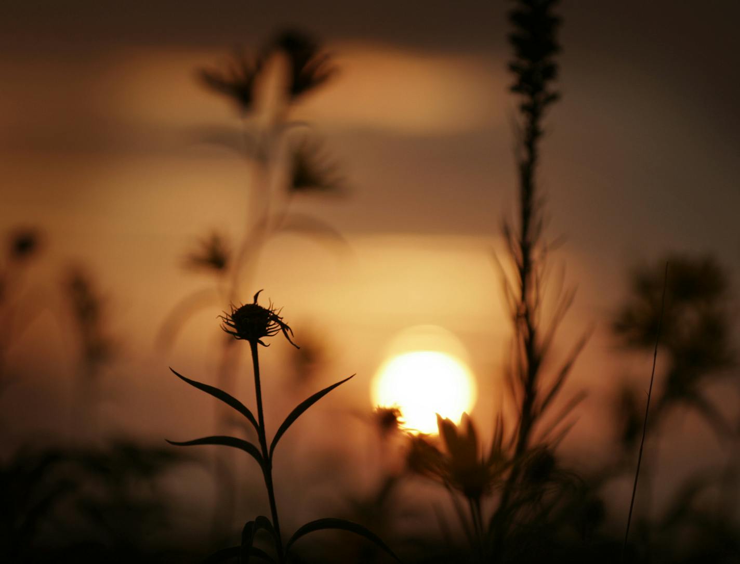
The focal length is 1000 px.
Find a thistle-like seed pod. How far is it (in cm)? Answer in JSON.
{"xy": [256, 323], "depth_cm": 38.0}
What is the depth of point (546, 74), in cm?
40.2
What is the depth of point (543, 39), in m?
0.399
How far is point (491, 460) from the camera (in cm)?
35.5
